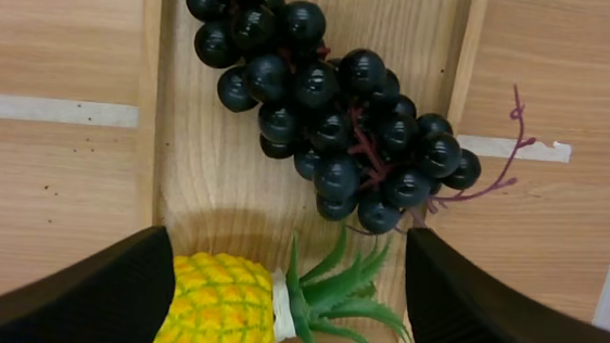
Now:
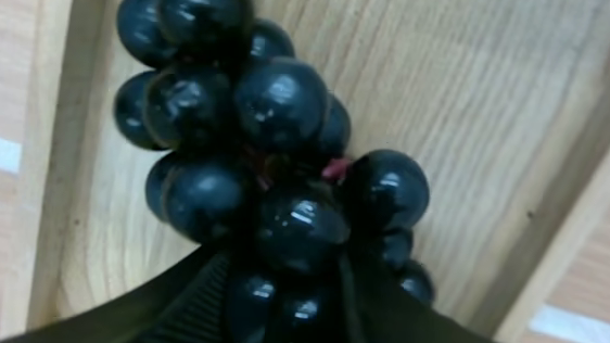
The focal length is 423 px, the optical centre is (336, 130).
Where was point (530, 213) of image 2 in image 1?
[442, 69]
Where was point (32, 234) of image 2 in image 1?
[149, 146]
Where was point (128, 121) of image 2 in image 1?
[207, 49]
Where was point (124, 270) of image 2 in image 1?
[203, 172]
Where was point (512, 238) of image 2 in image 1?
[437, 87]
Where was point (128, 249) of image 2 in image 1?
[204, 156]
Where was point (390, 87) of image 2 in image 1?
[345, 10]
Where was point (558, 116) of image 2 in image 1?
[441, 7]
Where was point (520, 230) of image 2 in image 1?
[439, 81]
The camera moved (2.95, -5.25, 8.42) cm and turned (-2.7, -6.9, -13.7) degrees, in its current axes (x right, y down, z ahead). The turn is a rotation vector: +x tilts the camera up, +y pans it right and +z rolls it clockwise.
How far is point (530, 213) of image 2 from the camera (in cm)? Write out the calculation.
In image 1: (442, 69)
Lens distortion: small
Without the rotation = (442, 69) rotated by (2.7, 6.9, 13.7) degrees = (513, 80)
Parallax in y = 80 - 213 = -133 px
Pixels from centre = 80 - 130 = -50 px
Depth = (focal length * move down - pixels from centre * move ahead) / parallax = (423 * (-5.25) - (-50) * 8.42) / (-133) = (-2220.75 - (-421)) / (-133) = -1799.75 / (-133) = 13.5 cm
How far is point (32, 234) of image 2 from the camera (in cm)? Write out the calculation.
In image 1: (149, 146)
Lens distortion: small
Without the rotation = (149, 146) rotated by (2.7, 6.9, 13.7) degrees = (210, 89)
Parallax in x = 210 - 32 = 178 px
Pixels from centre = 210 - 336 = -126 px
Depth = (focal length * move right - pixels from centre * move ahead) / parallax = (423 * 2.95 - (-126) * 8.42) / 178 = (1247.85 - (-1060.92)) / 178 = 2308.77 / 178 = 13.0 cm
